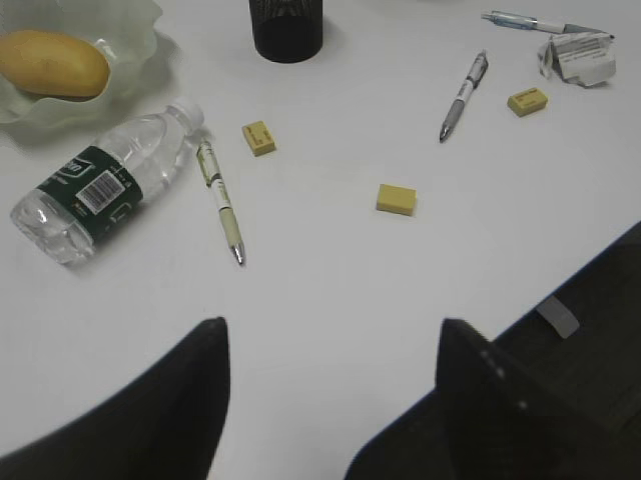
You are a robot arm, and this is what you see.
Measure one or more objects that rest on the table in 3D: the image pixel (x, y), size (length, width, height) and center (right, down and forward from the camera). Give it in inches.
plastic water bottle: [65, 216]; [6.7, 2.0, 2.3]; [-6.2, -2.1, 16.0] in

